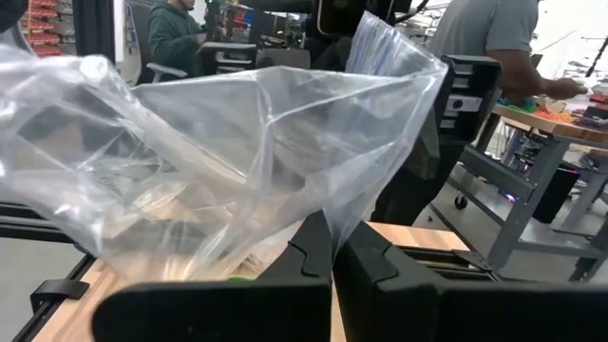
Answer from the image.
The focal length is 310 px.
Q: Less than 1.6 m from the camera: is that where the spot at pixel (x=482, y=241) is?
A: no
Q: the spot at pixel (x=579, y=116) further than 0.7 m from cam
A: yes
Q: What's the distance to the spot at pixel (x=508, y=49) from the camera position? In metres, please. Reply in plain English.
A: Its depth is about 1.012 m.
